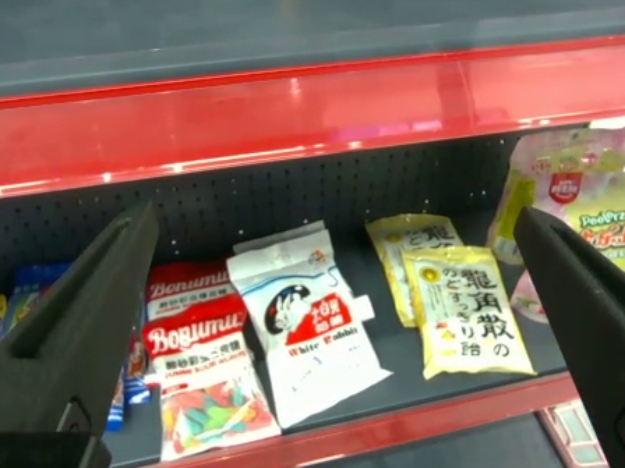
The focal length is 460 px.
Find the distance between pixel <176, 262> and the camera. Round it.

Pixel <176, 262> appears at a camera distance of 0.67 m.

Find the distance between pixel <200, 354> and the camera. Round it.

Pixel <200, 354> appears at a camera distance of 0.53 m.

Find the distance between pixel <435, 226> and the camera. Round it.

Pixel <435, 226> appears at a camera distance of 0.70 m.

Find the distance between pixel <583, 283> and the camera. Round it.

Pixel <583, 283> appears at a camera distance of 0.10 m.

Find the distance between pixel <207, 10> and the camera. Round it.

Pixel <207, 10> appears at a camera distance of 0.26 m.

